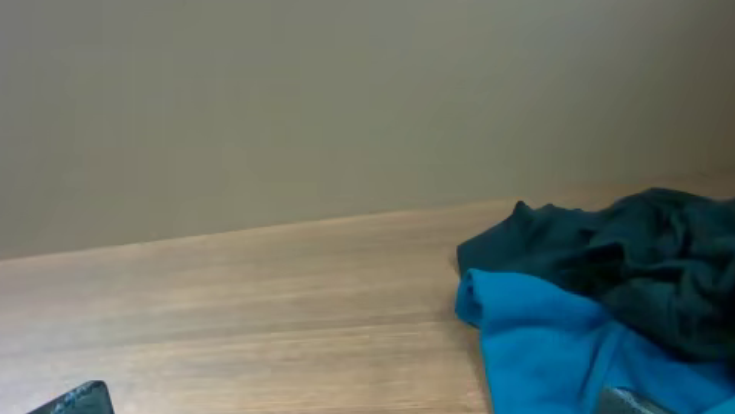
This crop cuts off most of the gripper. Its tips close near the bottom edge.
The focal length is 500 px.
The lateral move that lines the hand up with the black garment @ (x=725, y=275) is 21 cm right.
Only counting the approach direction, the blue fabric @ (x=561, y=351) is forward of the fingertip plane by 19 cm.
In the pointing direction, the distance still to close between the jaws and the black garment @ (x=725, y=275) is 18 cm.
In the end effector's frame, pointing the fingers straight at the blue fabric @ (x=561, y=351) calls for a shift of 13 cm right and 14 cm down.
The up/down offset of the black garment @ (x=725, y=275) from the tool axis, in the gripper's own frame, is 8 cm down.
